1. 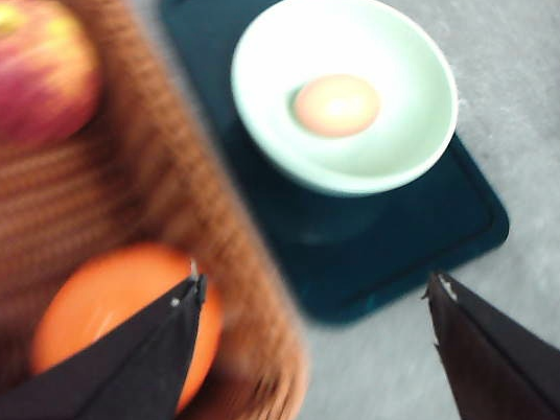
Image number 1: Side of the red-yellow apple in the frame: left.
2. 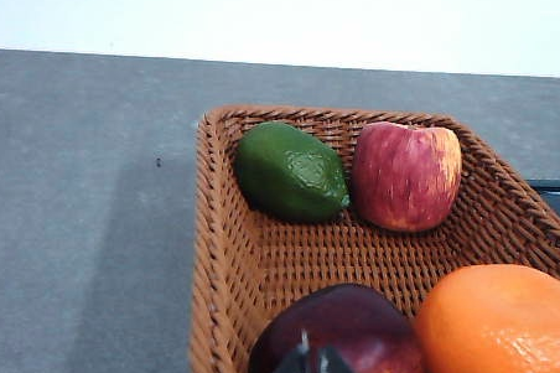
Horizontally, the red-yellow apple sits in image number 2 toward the right.
